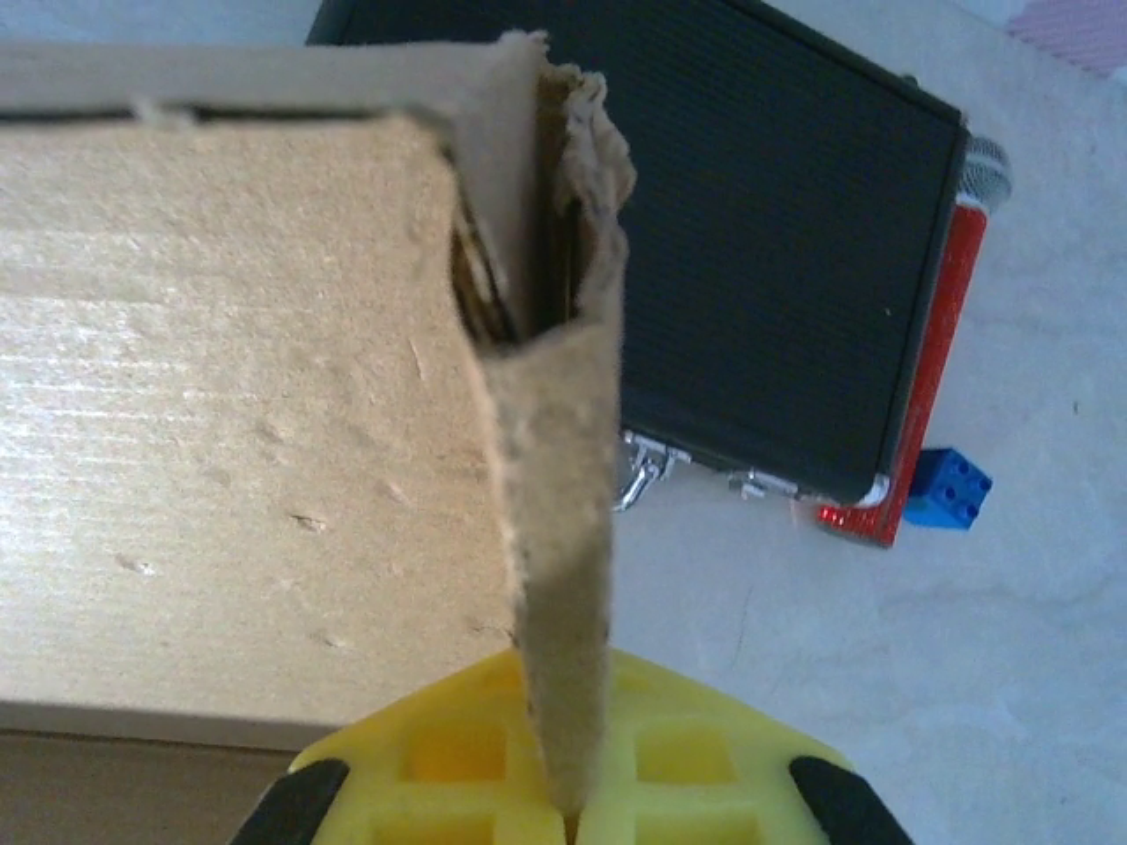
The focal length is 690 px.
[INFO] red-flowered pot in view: No.
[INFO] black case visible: Yes.
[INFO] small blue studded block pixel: <948, 488>
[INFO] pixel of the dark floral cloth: Not in the image.
